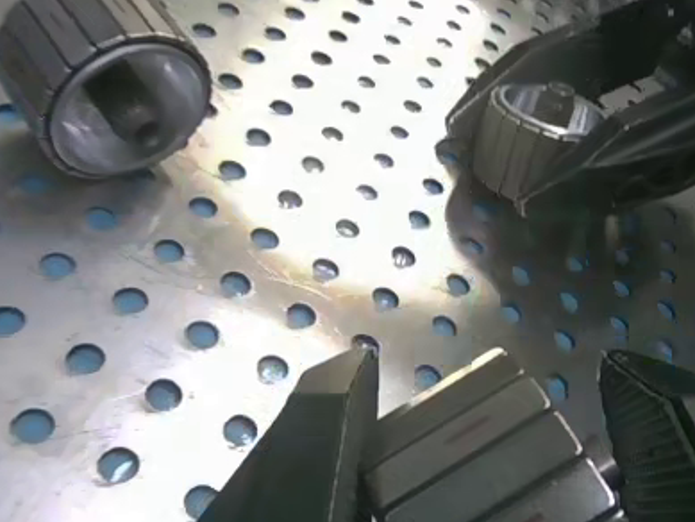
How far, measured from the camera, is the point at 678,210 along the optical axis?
222 millimetres

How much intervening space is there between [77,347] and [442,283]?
0.081 meters

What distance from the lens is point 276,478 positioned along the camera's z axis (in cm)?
7.0

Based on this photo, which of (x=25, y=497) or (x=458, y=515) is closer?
(x=458, y=515)

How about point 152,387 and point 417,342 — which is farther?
point 417,342

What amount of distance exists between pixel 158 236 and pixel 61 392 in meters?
0.041

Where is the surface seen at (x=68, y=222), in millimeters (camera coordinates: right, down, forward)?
(-55, -7, 146)

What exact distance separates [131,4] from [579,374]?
0.125m

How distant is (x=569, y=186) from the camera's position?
0.172 m

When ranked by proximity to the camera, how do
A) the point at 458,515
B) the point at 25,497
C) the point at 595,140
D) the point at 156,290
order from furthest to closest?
1. the point at 595,140
2. the point at 156,290
3. the point at 25,497
4. the point at 458,515

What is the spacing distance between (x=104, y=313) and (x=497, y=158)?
0.105 m

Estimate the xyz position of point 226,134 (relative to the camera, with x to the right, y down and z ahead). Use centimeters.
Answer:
(-2.9, -3.1, 17.8)

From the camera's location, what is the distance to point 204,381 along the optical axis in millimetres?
131

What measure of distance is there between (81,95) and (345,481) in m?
0.102

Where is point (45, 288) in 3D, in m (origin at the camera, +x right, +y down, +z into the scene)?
(-0.056, 0.005, 0.134)

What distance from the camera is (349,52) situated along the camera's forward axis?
0.716 ft

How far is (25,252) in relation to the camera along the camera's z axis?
138mm

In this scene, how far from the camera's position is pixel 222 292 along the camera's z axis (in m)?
0.146

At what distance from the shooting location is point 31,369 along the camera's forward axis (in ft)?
0.403

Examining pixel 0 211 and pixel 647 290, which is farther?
pixel 647 290

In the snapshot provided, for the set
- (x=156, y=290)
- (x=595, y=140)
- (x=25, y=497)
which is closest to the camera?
(x=25, y=497)

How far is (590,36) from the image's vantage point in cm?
20.3

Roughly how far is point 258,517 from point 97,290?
8.5cm
